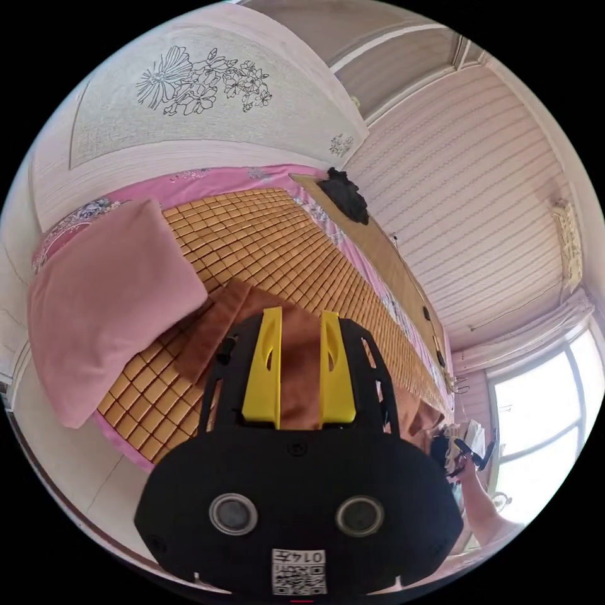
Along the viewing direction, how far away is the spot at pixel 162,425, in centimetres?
18.5 cm or so.
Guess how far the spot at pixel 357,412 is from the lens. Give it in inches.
It's roughly 2.5 in from the lens.
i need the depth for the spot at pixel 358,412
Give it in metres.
0.062 m, roughly.
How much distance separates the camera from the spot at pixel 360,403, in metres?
Its depth is about 0.065 m.
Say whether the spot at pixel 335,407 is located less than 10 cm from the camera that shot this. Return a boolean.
true
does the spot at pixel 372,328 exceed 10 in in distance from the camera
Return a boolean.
true
